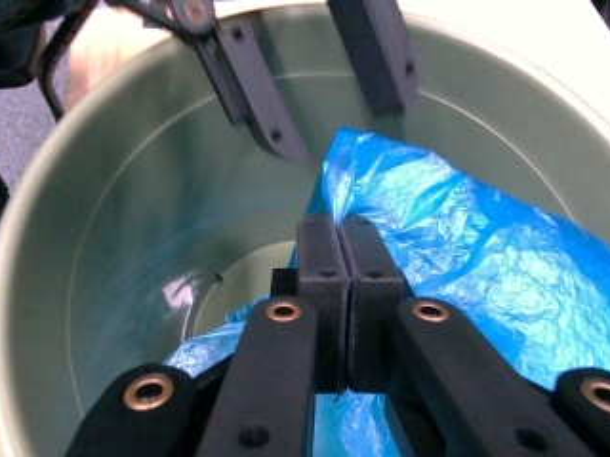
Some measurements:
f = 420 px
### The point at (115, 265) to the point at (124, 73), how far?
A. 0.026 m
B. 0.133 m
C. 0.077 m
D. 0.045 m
C

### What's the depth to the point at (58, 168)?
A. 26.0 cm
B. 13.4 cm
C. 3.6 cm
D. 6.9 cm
B

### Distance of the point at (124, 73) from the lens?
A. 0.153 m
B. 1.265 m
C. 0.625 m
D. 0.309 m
A

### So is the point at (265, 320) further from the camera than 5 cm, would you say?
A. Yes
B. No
A

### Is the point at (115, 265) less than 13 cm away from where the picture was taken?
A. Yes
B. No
B

